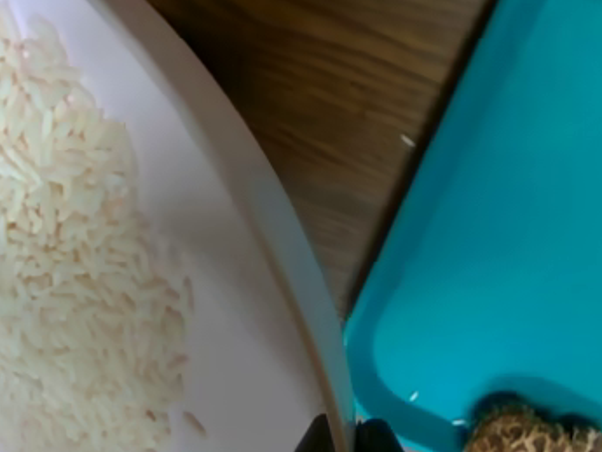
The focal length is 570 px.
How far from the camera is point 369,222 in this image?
0.253m

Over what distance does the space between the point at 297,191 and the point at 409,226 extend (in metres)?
0.052

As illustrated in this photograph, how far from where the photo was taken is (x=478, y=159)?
231 mm

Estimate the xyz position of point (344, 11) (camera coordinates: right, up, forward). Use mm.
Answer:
(18, 85, 225)

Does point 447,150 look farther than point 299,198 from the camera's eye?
No

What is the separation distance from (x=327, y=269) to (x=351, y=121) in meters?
0.070

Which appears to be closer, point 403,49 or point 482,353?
point 403,49

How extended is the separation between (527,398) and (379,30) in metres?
0.183

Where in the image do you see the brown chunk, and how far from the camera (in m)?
(538,447), 0.244 m

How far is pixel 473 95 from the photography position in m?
0.223

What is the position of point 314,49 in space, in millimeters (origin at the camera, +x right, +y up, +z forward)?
(6, 71, 233)

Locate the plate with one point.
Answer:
(227, 363)

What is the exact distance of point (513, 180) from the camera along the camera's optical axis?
0.231 metres

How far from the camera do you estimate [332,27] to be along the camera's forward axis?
0.228 metres

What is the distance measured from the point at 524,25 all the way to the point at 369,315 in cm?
14.1

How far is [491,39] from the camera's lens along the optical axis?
0.701 ft

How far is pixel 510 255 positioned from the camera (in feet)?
0.794

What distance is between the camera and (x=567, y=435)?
0.811ft

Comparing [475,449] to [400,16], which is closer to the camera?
[400,16]
